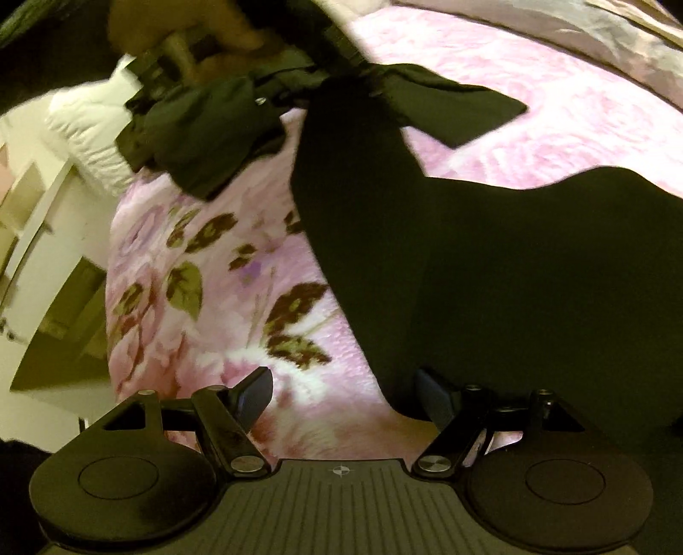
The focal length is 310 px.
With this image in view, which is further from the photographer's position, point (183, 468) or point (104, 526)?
point (183, 468)

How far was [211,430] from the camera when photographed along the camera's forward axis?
0.071 metres

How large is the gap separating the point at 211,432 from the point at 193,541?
0.036 m

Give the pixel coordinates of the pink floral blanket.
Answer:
[221, 273]

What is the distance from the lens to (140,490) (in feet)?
0.142

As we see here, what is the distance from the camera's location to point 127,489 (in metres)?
0.043

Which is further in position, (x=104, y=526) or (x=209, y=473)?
(x=209, y=473)

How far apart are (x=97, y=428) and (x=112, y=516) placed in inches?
1.31

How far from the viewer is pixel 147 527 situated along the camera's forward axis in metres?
0.036

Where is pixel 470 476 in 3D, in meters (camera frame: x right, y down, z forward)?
(0.026, 0.033, 0.051)

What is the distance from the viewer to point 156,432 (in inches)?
2.49

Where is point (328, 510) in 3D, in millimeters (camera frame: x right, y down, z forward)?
(-1, 34, 45)

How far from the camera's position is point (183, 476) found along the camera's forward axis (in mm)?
50

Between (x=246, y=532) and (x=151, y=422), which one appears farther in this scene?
(x=151, y=422)

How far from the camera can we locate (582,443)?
0.171 feet

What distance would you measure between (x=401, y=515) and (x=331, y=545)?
1.3 cm

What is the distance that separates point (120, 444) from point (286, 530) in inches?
1.70

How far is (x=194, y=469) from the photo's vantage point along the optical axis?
0.054 metres
